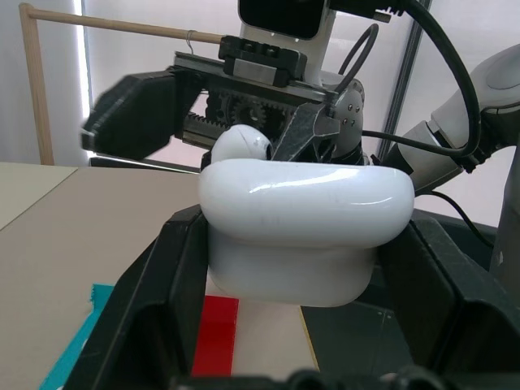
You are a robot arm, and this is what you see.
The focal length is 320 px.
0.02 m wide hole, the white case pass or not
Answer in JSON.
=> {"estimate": false}
